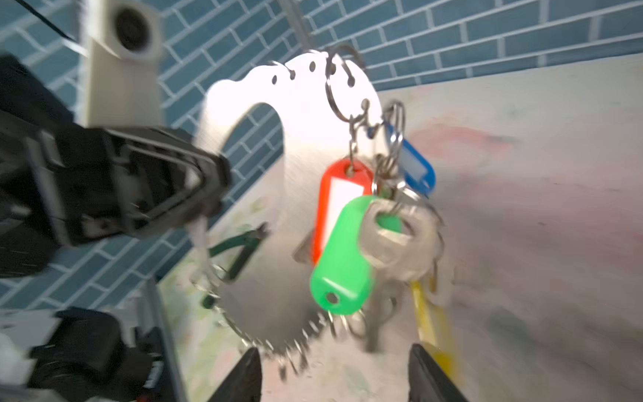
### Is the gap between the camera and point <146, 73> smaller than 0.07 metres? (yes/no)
no

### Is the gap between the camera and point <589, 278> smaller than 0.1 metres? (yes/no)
no

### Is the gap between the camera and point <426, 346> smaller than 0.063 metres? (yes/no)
no

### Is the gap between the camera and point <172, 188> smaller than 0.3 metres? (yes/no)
yes

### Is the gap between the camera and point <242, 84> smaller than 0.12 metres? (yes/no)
no

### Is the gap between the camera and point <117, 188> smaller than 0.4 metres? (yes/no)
yes

